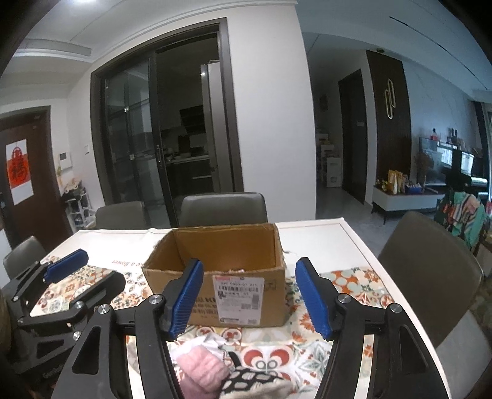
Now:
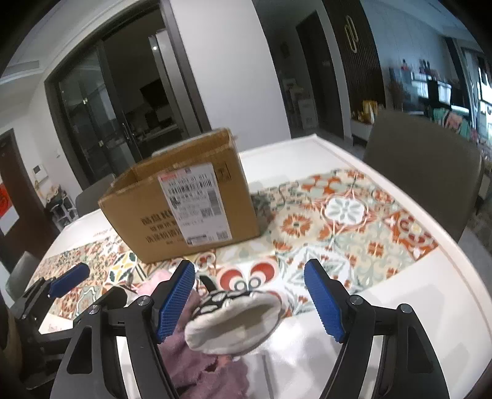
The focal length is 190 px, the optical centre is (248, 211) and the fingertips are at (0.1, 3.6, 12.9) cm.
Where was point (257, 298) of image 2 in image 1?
[279, 384]
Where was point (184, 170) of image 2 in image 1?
[239, 277]
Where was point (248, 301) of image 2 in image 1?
[274, 386]
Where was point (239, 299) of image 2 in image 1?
[267, 384]
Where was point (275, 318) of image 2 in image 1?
[286, 394]
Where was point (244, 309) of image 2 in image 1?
[270, 390]
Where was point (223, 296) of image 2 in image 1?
[251, 377]
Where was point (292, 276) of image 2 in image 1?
[302, 364]
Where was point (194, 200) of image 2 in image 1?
[238, 297]
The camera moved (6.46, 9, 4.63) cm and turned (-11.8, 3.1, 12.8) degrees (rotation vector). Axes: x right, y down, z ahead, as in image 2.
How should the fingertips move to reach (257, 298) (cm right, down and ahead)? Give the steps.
Match in image 1: (279, 384)
Lens distortion: too large to triangulate
Depth by eye ≈ 16.1 cm
Right of the camera ≈ 0.8 cm
Down from the camera ≈ 7.9 cm
Offset = (right, down, depth) - fingertips = (0.8, 7.9, 16.1) - (0.1, 3.6, 12.9) = (0.7, 4.3, 3.2) cm
Between the fingers? no
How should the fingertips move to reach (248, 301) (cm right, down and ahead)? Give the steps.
Match in image 1: (274, 386)
Lens distortion: too large to triangulate
Depth by eye ≈ 15.5 cm
Right of the camera ≈ 0.0 cm
Down from the camera ≈ 8.0 cm
Offset = (right, down, depth) - fingertips = (0.0, 8.0, 15.5) - (0.1, 3.6, 12.9) = (-0.1, 4.4, 2.6) cm
Between the fingers? no
